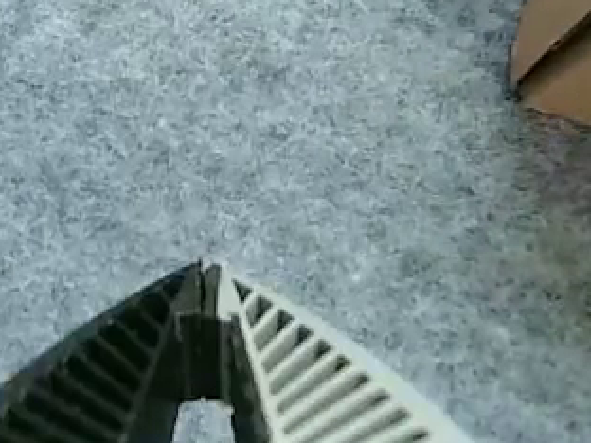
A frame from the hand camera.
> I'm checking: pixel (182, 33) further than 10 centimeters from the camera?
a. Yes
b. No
a
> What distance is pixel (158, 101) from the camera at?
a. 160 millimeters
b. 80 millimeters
a
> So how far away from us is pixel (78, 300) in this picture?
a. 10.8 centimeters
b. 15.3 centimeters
b
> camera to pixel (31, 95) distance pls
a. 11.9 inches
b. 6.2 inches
b
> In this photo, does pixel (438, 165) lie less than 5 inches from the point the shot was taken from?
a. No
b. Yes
a
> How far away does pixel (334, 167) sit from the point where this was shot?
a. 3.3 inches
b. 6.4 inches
b
